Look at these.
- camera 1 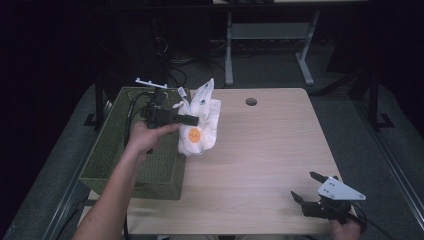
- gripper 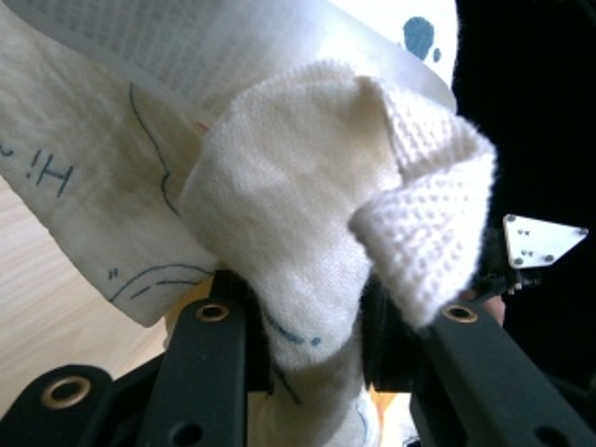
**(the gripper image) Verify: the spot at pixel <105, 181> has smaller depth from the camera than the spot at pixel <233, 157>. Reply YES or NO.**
NO

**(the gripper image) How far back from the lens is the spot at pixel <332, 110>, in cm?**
7 cm

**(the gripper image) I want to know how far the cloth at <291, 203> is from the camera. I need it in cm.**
7 cm

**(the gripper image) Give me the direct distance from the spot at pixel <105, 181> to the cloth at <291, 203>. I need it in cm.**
5 cm

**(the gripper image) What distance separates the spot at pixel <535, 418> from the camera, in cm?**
5 cm

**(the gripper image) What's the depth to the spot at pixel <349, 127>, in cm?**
7 cm

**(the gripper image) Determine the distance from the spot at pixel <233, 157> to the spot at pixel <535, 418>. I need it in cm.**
6 cm

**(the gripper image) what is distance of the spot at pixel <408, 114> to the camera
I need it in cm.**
7 cm

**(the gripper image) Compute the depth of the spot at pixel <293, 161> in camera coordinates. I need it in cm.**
7 cm

